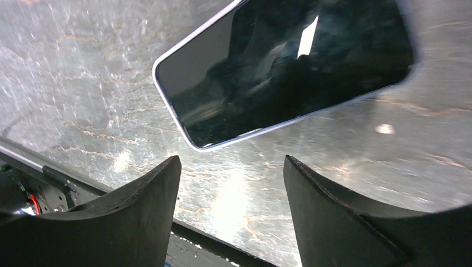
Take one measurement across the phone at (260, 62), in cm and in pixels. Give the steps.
True size ≈ 15.8 cm
Edge pixels: (162, 97), (400, 13)
Size in pixels = √((400 − 162)² + (97 − 13)²) = 252 px
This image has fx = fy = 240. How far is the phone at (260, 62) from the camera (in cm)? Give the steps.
Distance from the camera = focal length × true size / size in pixels = 240 × 15.8 / 252 = 15.0 cm
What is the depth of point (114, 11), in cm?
18.0
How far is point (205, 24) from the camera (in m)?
0.155
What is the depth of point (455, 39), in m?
0.112
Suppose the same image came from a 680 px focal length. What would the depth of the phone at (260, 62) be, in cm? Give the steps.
Distance from the camera = focal length × true size / size in pixels = 680 × 15.8 / 252 = 42.6 cm
